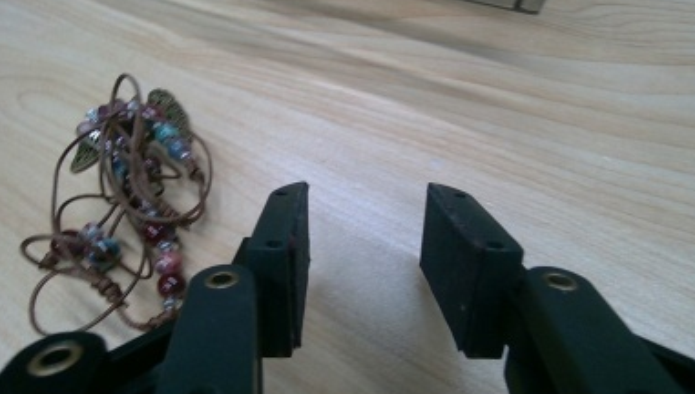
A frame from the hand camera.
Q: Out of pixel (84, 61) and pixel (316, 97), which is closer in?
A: pixel (316, 97)
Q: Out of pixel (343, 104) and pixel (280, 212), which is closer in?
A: pixel (280, 212)
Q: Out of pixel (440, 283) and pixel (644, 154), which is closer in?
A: pixel (440, 283)
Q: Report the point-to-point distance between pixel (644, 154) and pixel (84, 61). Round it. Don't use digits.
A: nine inches
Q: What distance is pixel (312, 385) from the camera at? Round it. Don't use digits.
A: four inches
